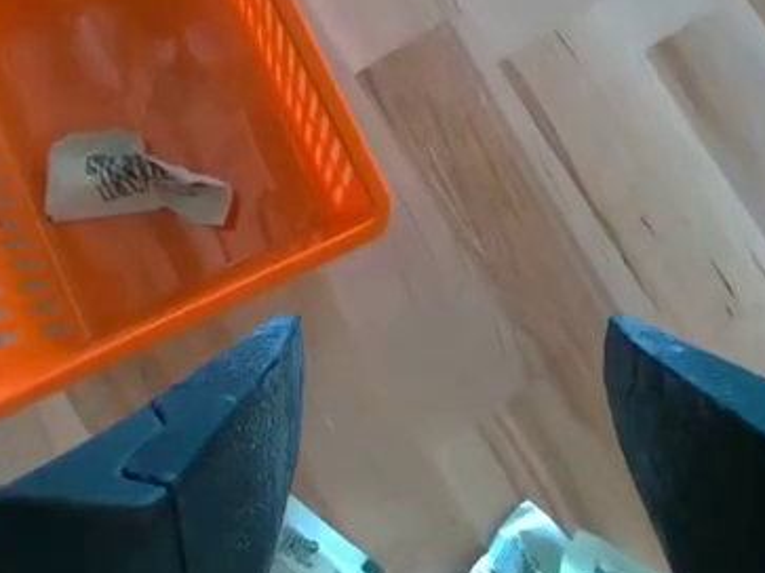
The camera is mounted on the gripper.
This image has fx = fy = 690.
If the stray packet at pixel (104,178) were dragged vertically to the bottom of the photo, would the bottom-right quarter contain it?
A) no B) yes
A
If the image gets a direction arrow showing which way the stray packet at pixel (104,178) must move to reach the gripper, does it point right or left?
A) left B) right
B
